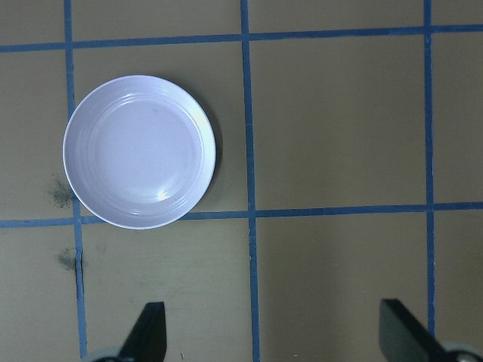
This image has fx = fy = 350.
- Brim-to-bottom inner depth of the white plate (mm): 22
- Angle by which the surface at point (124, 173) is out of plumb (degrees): 88
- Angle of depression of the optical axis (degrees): 88
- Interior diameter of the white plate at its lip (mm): 186
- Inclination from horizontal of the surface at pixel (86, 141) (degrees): 29
